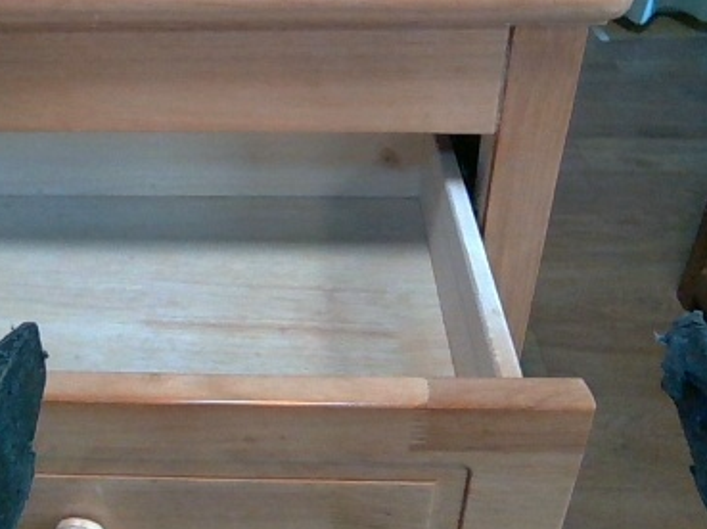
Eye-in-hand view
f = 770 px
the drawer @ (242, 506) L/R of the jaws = left
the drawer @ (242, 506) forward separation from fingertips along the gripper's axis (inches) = 4.2
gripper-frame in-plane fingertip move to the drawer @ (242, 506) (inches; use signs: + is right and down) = [-0.9, 7.1]
